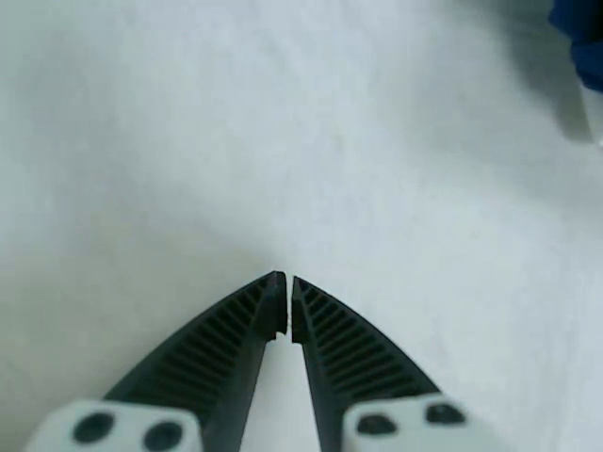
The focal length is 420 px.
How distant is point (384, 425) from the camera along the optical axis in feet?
0.248

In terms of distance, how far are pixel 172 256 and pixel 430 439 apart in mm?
96

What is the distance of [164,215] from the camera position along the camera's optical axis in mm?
139

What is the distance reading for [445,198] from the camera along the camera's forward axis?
0.144 meters

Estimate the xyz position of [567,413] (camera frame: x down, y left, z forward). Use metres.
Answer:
(0.061, -0.083, 0.137)

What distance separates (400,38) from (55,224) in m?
0.132

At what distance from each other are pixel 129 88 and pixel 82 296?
0.230 ft

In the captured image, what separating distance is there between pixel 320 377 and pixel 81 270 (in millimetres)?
90

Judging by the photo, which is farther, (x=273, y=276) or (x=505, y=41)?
(x=505, y=41)

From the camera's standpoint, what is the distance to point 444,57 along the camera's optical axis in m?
0.149

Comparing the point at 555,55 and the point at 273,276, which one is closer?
the point at 273,276

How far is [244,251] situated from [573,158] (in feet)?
0.383

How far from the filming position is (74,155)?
140 mm

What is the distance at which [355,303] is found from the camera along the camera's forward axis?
0.454 feet

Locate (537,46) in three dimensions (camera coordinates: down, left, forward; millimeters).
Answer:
(-64, -80, 151)

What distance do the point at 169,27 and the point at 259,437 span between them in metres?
0.138

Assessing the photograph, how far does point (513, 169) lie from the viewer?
14.6 cm

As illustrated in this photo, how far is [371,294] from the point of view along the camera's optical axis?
0.456 feet

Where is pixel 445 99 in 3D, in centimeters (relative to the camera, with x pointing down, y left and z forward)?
(-4.4, -4.6, 14.8)

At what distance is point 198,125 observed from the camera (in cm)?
14.3
